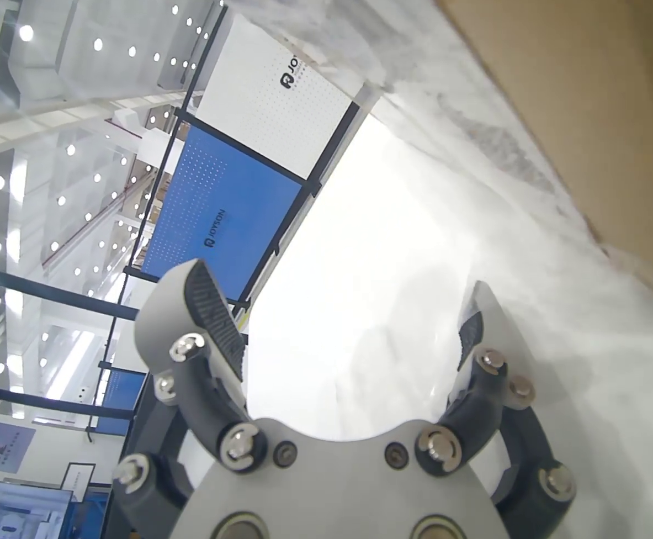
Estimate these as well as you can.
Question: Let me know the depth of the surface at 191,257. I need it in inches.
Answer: 95.5 inches

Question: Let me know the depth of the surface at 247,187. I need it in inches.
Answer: 86.4 inches

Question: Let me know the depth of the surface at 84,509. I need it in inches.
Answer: 98.4 inches

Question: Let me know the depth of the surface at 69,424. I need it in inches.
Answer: 139.0 inches

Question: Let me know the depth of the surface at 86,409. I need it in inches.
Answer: 25.1 inches

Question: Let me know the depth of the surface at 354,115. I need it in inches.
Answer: 81.9 inches

